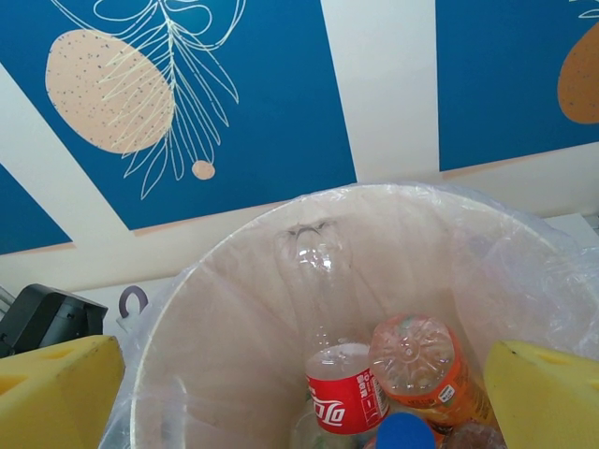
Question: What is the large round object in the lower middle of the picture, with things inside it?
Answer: It is a bin lined with a clear plastic bag.

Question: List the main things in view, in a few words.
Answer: Lined bin, plastic bottles, yellow gripper fingers, patterned wall, black object

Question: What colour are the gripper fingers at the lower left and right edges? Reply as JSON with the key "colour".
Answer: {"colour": "yellow"}

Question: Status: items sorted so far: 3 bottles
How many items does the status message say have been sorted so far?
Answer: The status message says 3 bottles have been sorted so far.

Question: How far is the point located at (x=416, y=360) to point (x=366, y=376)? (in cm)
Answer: 4.5

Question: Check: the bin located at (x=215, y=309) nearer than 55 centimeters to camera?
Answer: yes

